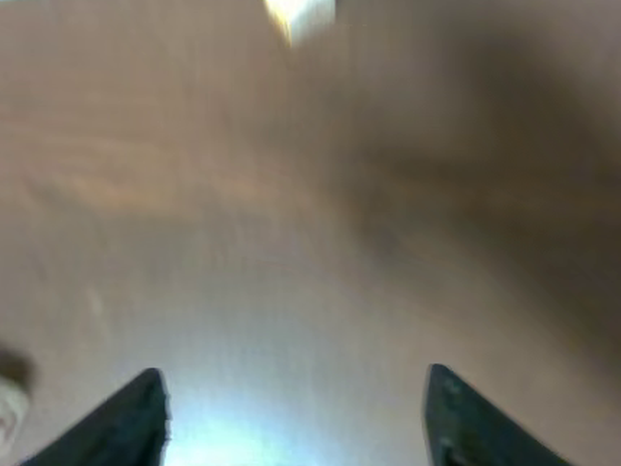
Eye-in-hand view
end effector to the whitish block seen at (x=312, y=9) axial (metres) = 0.21
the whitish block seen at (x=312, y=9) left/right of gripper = right
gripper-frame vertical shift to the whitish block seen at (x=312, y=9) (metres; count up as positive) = 0.08
